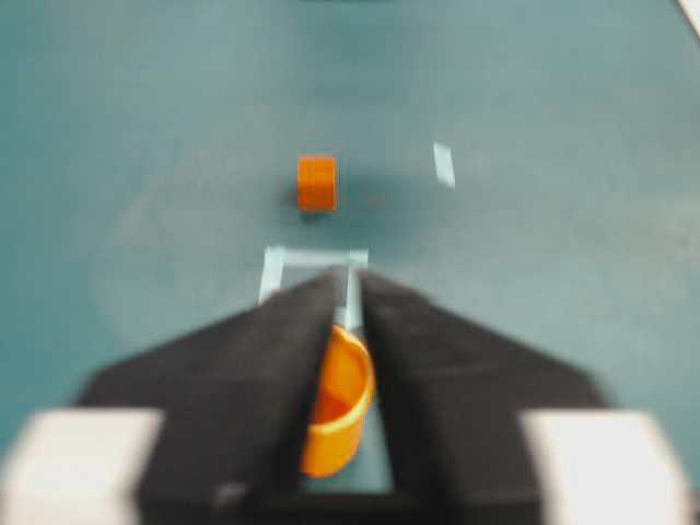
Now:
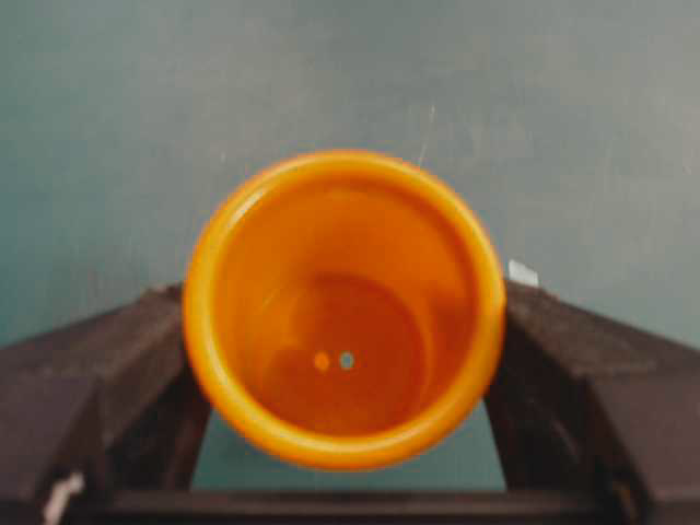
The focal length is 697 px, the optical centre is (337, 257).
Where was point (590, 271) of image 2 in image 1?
[468, 157]
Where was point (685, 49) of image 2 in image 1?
[526, 67]
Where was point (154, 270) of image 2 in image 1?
[233, 158]
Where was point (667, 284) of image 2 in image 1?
[511, 162]
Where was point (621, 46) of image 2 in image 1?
[490, 66]
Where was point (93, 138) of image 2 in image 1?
[195, 107]
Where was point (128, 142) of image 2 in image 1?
[215, 108]
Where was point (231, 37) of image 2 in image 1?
[270, 65]
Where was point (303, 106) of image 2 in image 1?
[311, 93]
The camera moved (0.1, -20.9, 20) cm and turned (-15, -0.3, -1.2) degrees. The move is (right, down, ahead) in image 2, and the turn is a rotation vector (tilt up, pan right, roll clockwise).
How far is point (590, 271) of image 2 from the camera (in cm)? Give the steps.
In image 1: (468, 157)
Lens distortion: small
Without the rotation = (468, 157) rotated by (15, 0.3, 1.2) degrees = (486, -38)
Shift in y = -38 - 271 = -309 px
Pixels from centre = -38 - 257 = -295 px
Depth = (focal length * move down - pixels from centre * move ahead) / shift = (697 * (-20.9) - (-295) * 20) / (-309) = (-14567.3 - (-5900)) / (-309) = -8667.3 / (-309) = 28.0 cm
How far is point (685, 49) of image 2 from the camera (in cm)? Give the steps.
In image 1: (526, 67)
Lens distortion: small
Without the rotation = (526, 67) rotated by (15, 0.3, 1.2) degrees = (559, -145)
Shift in y = -145 - 49 = -194 px
Pixels from centre = -145 - 257 = -402 px
Depth = (focal length * move down - pixels from centre * move ahead) / shift = (697 * (-20.9) - (-402) * 20) / (-194) = (-14567.3 - (-8040)) / (-194) = -6527.3 / (-194) = 33.6 cm
